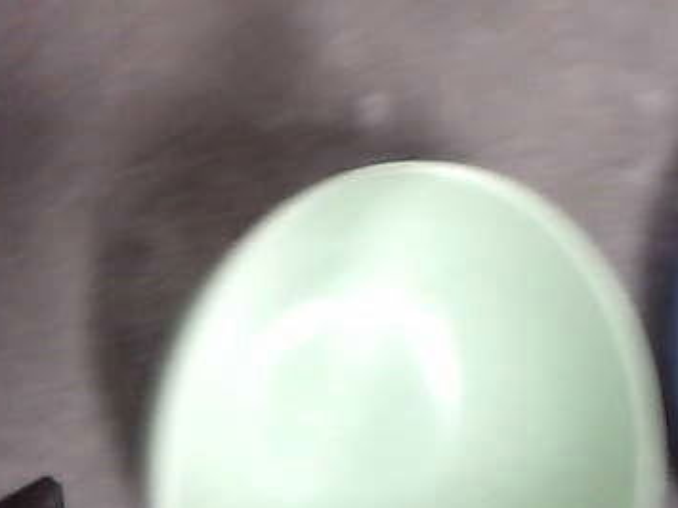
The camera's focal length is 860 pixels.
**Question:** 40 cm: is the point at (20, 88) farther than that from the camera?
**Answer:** No.

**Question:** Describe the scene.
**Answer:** A pale green bowl with a shiny interior sits on a greyish-brown surface, casting a dark shadow to its left. A dark blue shape is partly visible at the right edge, and a small black object pokes in at the bottom left corner. The picture is blurry.

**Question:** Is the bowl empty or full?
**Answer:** The bowl looks empty.

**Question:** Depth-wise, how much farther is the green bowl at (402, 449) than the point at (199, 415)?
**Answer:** 4 cm.

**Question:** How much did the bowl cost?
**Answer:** Can't tell from the photo.

